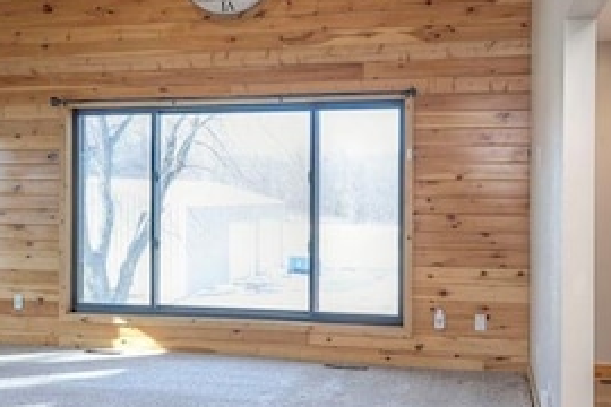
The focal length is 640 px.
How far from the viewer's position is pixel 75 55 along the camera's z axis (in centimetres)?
523

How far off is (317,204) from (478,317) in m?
1.43

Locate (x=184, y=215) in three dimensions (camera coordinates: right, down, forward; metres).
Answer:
(-0.93, 0.10, 5.15)

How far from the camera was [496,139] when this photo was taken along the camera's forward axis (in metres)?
4.31

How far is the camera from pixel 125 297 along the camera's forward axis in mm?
5283

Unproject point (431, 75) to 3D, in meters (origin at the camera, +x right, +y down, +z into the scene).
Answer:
(0.91, -0.91, 4.42)

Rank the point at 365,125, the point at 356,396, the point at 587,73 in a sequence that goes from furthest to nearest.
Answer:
the point at 365,125 → the point at 356,396 → the point at 587,73

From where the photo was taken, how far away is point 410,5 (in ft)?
14.6

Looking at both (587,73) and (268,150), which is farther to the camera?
(268,150)

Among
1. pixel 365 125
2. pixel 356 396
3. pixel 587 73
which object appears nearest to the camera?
pixel 587 73

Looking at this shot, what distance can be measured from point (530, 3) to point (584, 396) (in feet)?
9.35

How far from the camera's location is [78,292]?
537 centimetres

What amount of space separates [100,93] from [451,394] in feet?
11.5

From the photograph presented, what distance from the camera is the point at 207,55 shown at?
4918 millimetres

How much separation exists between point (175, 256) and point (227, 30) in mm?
1808

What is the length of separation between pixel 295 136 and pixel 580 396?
2979 millimetres

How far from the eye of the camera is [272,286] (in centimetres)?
492

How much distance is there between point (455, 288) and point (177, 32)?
9.33ft

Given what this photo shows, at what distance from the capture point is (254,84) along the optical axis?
481 centimetres

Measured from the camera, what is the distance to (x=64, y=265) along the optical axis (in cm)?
531

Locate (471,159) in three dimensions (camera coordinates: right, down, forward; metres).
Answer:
(1.18, -0.31, 4.37)

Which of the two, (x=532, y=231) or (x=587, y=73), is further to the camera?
(x=532, y=231)

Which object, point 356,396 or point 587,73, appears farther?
point 356,396
